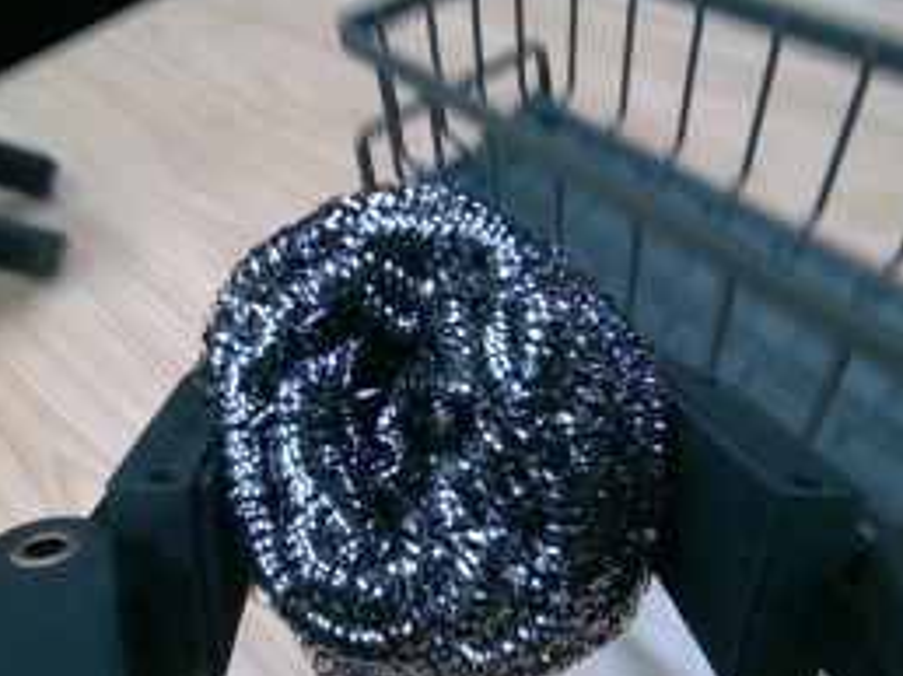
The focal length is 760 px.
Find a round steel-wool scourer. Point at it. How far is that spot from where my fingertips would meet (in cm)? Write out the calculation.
Where the fingertips would meet: at (447, 432), depth ~ 11.2 cm
Round steel-wool scourer: at (428, 373), depth ~ 8.3 cm
Forward = object depth - fingertip depth = 8.3 - 11.2 = -2.9 cm
Right of the fingertips ~ -0.4 cm
Down from the fingertips ~ -0.8 cm
Total distance = sqrt(forward**2 + right**2 + down**2) = sqrt((-2.9)**2 + (-0.4)**2 + (-0.8)**2) = 3.0 cm
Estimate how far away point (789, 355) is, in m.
0.234
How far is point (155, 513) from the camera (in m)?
0.074
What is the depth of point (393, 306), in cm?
8.5
